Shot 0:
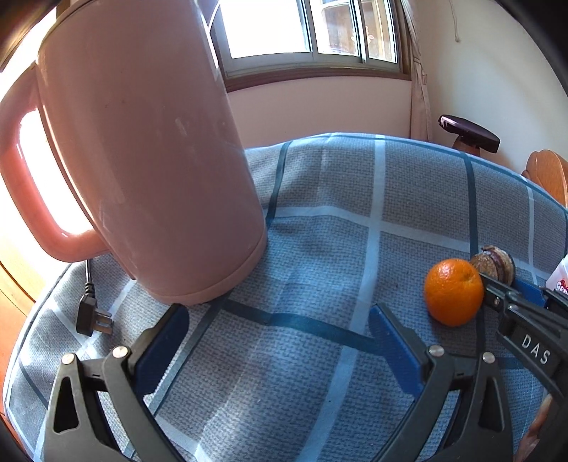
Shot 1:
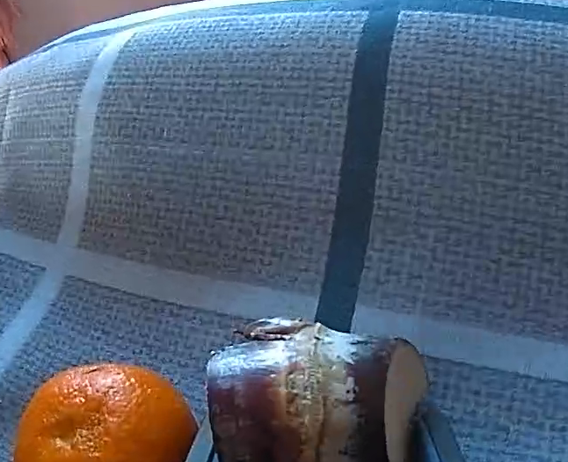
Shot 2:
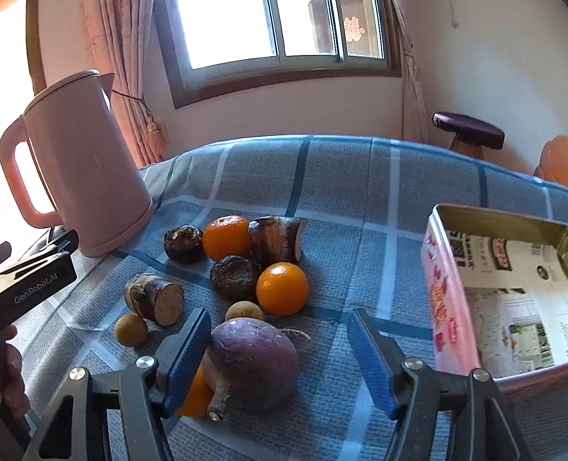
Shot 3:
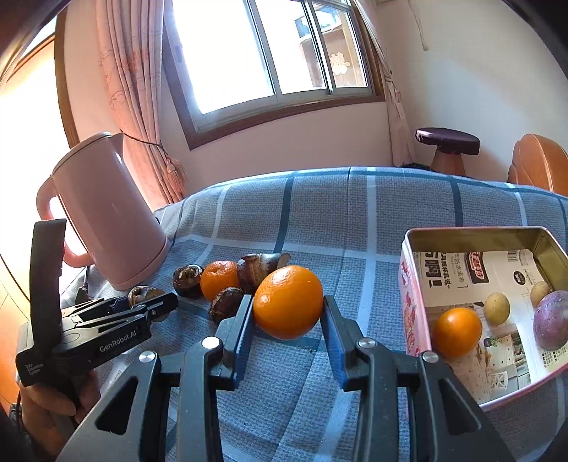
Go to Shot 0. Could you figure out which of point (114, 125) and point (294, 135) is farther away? Point (294, 135).
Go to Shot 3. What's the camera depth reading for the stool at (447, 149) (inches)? 50 in.
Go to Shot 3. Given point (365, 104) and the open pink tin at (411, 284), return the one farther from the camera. Point (365, 104).
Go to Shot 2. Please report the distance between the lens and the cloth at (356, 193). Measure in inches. 10 in.
